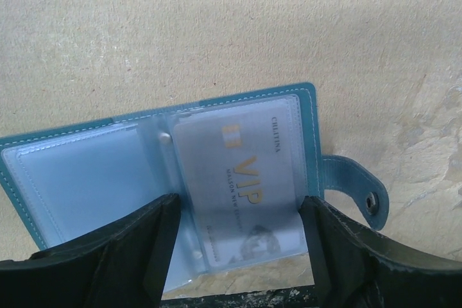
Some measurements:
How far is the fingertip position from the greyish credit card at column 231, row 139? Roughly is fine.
3 cm
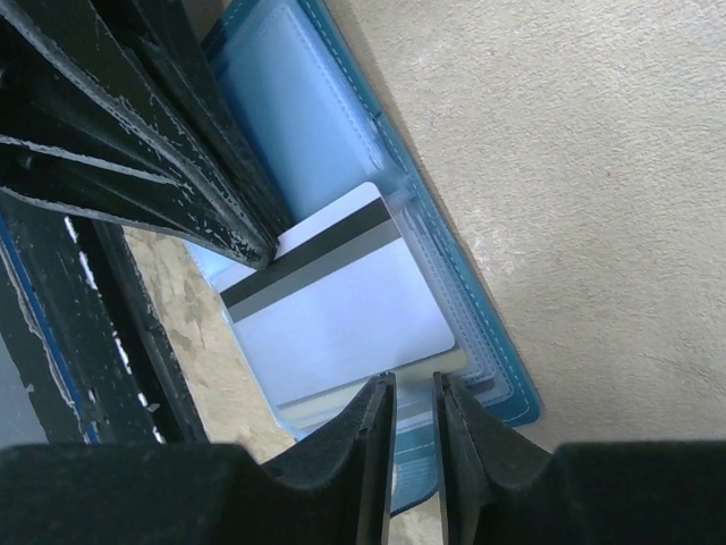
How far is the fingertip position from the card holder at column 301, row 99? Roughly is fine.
10 cm
